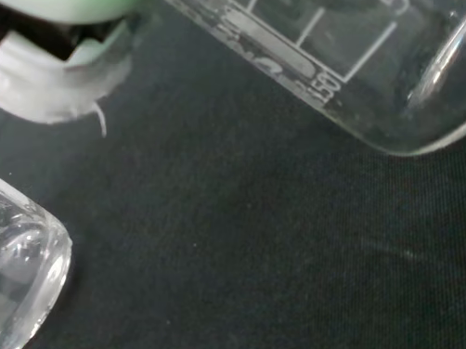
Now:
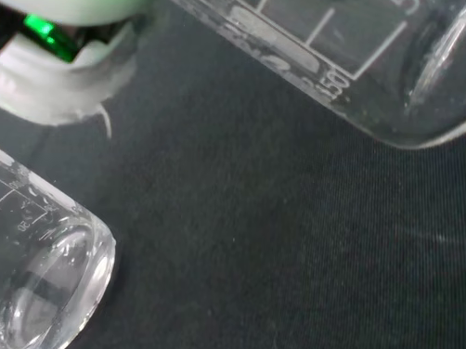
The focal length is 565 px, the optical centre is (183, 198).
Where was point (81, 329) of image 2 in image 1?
[32, 335]
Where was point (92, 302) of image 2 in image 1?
[44, 306]
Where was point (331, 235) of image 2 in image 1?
[296, 245]
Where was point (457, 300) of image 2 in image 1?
[425, 322]
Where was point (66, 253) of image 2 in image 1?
[17, 255]
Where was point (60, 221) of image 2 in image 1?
[13, 218]
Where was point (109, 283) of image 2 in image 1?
[63, 287]
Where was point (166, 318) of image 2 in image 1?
[122, 327]
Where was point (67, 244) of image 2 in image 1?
[18, 244]
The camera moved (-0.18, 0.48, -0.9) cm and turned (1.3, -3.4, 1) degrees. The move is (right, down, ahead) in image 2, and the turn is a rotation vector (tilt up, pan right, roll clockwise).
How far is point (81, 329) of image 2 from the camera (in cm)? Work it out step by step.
Same point in image 1: (32, 335)
Lens distortion: small
Without the rotation = (32, 335) rotated by (-1.3, 3.4, -1) degrees = (69, 349)
Parallax in y = 349 - 329 = 20 px
Pixels from centre = 349 - 198 = 151 px
Depth = (focal length * move down - pixels from centre * move ahead) / parallax = (565 * 0.48 - 151 * (-0.9)) / 20 = (271.2 - (-135.9)) / 20 = 407.1 / 20 = 20.4 cm
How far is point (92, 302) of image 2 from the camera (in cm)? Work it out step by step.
Same point in image 1: (44, 306)
Lens distortion: small
Without the rotation = (44, 306) rotated by (-1.3, 3.4, -1) degrees = (81, 320)
Parallax in y = 320 - 302 = 18 px
Pixels from centre = 320 - 198 = 122 px
Depth = (focal length * move down - pixels from centre * move ahead) / parallax = (565 * 0.48 - 122 * (-0.9)) / 18 = (271.2 - (-109.8)) / 18 = 381 / 18 = 21.2 cm
